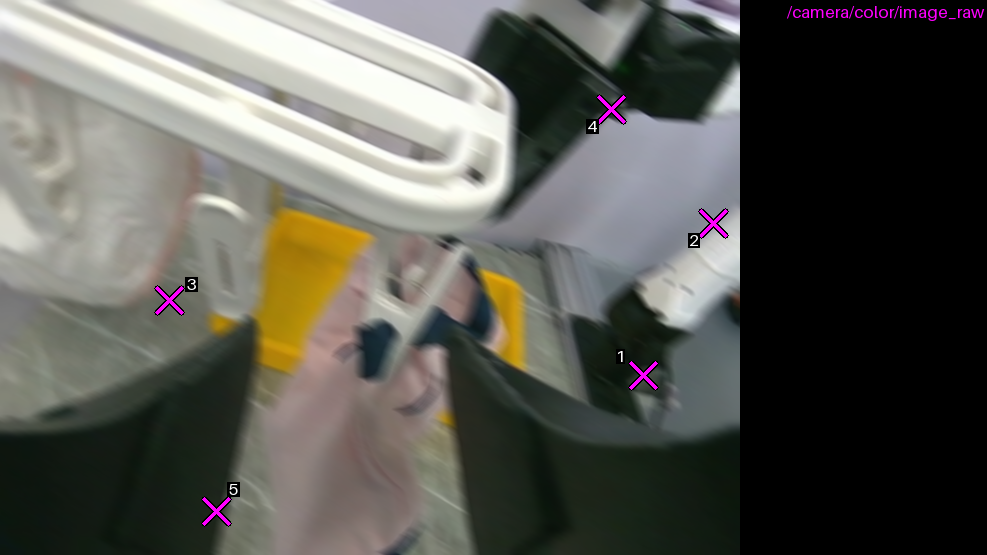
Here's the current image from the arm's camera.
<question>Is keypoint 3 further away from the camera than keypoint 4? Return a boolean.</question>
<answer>true</answer>
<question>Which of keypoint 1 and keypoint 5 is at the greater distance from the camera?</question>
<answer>keypoint 1</answer>
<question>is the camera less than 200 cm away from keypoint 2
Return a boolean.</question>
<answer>true</answer>
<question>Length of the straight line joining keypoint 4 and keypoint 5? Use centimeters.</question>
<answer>approximately 24.6 cm</answer>
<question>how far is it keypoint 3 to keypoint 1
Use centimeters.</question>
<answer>approximately 65.6 cm</answer>
